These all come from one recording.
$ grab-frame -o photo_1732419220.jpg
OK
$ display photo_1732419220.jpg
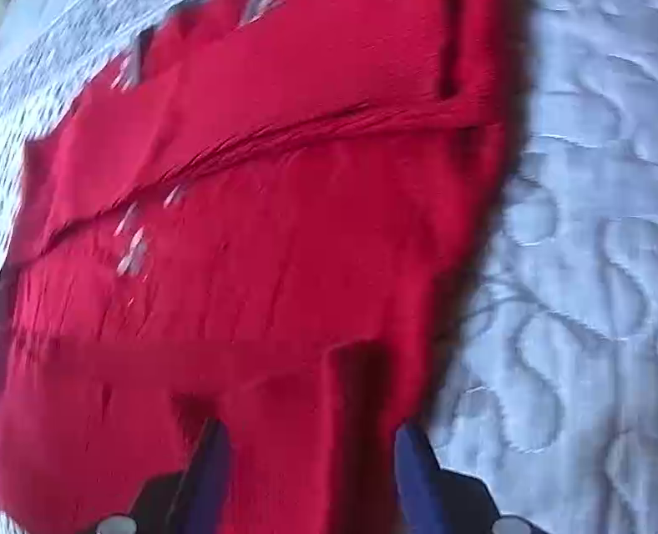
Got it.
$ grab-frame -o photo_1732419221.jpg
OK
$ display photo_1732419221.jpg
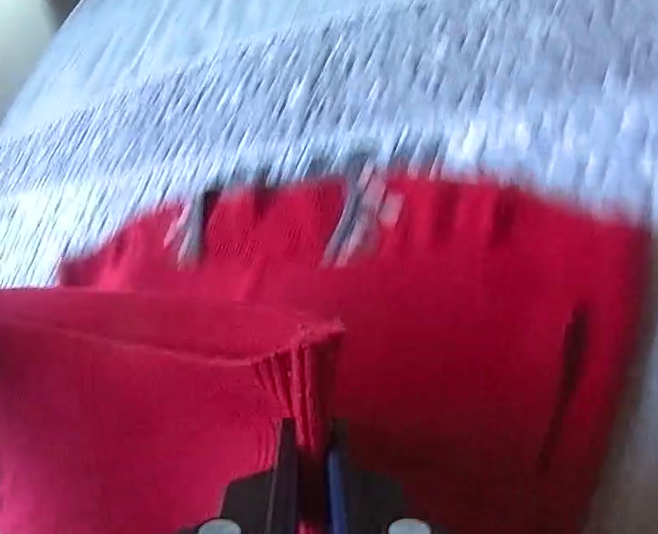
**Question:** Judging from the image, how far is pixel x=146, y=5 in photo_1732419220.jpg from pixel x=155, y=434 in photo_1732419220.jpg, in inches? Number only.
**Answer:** 16.5

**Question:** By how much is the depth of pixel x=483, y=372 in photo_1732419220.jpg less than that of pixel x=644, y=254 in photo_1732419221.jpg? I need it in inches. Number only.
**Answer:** 2.5

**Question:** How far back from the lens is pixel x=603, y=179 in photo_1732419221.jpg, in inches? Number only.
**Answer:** 9.9

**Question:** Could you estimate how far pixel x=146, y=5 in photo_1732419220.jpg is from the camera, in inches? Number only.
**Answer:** 17.6

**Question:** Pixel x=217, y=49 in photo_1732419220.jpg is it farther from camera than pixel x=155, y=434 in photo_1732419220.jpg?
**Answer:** Yes

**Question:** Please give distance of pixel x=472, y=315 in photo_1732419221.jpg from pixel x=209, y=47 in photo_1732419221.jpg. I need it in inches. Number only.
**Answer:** 18.5

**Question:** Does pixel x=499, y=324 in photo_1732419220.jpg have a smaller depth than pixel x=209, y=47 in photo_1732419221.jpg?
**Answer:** Yes

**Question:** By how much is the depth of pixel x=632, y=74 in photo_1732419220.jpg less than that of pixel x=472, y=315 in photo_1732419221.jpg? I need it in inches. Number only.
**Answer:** 4.4

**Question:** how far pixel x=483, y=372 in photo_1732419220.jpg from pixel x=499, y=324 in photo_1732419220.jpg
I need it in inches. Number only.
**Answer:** 0.6

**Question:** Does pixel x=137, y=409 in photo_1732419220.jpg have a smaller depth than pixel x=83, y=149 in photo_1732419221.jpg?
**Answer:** Yes

